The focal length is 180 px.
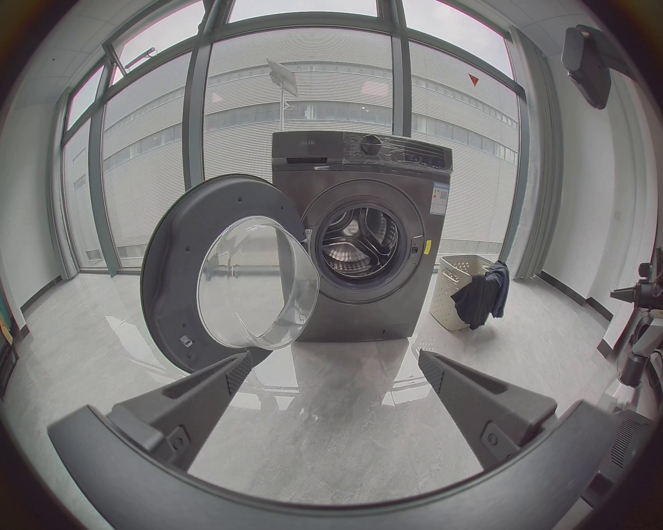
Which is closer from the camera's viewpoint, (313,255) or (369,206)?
(369,206)

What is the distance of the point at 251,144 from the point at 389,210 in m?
1.132

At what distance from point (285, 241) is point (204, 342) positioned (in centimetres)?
27.3

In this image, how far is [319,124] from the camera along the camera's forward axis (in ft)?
3.391

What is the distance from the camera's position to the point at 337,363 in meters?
0.691

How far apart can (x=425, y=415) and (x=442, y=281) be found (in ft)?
2.096

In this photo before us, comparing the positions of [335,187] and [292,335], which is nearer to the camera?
[292,335]

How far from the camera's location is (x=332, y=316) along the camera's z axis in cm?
71.9

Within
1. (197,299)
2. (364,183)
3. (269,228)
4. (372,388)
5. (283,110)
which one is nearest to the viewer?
(197,299)

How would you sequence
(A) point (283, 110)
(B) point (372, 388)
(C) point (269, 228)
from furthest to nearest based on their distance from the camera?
1. (A) point (283, 110)
2. (B) point (372, 388)
3. (C) point (269, 228)

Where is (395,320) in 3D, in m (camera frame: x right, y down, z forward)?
(0.281, 0.243, 0.739)

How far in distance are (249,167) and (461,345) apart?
1.710 m

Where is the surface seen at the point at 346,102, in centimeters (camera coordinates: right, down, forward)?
(10.8, -112.1, 97.4)

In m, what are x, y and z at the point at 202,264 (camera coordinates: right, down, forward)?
(-0.204, 0.000, 0.250)

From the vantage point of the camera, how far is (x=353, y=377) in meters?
0.631

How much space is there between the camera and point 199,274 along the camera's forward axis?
0.810 feet

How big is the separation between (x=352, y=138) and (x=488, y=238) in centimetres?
187.5

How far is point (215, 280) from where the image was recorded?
0.872ft

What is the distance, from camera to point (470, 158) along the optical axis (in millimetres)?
1153

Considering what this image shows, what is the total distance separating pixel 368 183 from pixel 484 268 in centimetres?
94.0

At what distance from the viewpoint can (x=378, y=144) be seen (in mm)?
456

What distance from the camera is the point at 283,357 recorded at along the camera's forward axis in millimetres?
706
